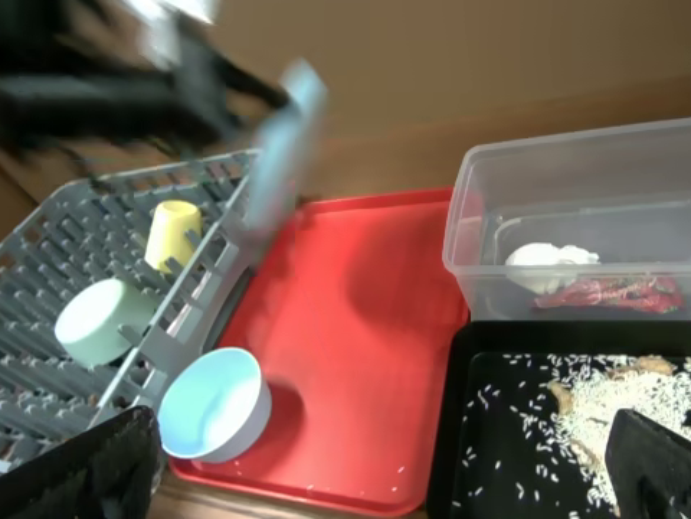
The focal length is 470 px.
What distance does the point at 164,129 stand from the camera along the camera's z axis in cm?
34.7

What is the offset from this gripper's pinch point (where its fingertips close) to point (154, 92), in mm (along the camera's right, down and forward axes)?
(-139, -150, 239)

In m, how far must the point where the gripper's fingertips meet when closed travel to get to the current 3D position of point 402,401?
0.367

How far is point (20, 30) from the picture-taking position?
0.292 metres

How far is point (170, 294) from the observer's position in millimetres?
538

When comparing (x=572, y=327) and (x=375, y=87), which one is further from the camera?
(x=375, y=87)

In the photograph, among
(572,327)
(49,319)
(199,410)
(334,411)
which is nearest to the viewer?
(572,327)

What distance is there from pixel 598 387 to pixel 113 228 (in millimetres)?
825

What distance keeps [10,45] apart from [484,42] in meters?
0.568

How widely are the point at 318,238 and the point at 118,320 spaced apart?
0.882 feet

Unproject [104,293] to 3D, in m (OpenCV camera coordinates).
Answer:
(-0.296, 0.042, 0.601)

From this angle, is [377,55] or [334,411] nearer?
[334,411]

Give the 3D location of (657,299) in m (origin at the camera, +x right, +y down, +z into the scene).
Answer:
(0.256, 0.033, 0.362)

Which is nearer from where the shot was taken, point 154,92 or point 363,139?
point 154,92

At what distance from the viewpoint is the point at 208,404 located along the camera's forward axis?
0.526 metres

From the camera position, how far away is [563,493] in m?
0.337

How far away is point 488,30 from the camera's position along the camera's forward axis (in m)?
0.640

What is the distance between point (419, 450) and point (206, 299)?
31.6 centimetres

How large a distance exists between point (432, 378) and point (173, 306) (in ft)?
0.988

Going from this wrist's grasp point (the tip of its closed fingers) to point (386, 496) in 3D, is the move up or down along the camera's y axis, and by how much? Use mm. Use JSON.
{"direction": "down", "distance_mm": 165}

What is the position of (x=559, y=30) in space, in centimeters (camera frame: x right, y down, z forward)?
(29.3, -31.3, 61.2)

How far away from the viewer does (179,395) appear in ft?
1.683

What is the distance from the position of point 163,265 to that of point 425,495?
456mm

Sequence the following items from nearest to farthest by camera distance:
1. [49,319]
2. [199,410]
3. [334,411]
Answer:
[334,411], [199,410], [49,319]

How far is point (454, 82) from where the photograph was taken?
71.4 centimetres

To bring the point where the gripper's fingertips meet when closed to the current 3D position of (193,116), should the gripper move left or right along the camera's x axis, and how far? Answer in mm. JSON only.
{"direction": "left", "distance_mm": 116}

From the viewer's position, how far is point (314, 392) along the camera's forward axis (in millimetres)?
492
